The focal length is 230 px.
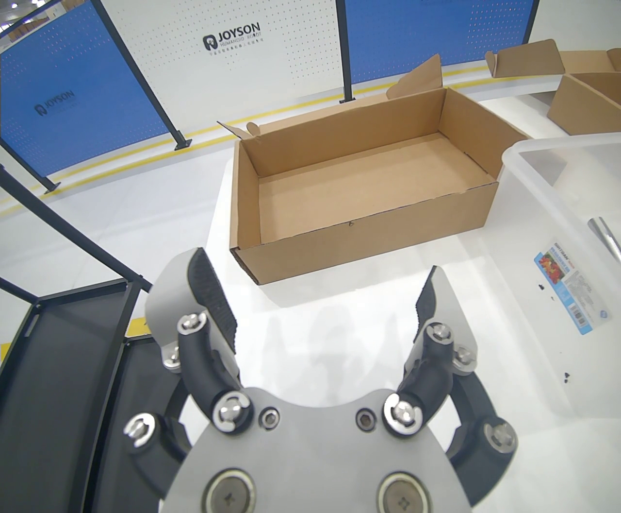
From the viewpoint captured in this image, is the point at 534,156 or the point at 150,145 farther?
the point at 150,145

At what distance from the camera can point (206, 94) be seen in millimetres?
1501

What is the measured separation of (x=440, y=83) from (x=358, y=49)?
5.044 ft

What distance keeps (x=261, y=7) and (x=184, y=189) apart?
1.144m

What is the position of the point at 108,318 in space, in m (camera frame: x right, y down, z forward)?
(-0.451, 0.143, 0.515)

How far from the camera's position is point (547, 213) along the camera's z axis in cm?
14.5

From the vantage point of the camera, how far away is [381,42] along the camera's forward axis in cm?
142.2

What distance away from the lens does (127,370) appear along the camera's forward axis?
72.6cm

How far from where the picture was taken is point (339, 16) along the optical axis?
129.3 centimetres

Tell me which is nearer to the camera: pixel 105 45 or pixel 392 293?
pixel 392 293

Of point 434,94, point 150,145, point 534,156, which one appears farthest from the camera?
point 150,145

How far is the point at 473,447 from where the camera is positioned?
0.198 feet

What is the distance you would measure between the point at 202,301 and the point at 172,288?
0.012 m

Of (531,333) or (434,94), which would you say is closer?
(531,333)

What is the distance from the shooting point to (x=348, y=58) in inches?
56.88

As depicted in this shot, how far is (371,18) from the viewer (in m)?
1.312

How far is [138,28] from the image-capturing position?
119.1 cm

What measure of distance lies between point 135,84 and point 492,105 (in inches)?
74.59

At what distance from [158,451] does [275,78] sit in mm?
1926

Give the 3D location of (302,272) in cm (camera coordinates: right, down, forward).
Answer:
(-0.2, 1.8, 25.5)

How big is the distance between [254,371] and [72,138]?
223.0cm

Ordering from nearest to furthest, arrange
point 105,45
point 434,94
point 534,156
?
point 534,156
point 434,94
point 105,45

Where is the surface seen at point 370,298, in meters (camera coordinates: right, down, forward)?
(0.065, 0.041, 0.229)
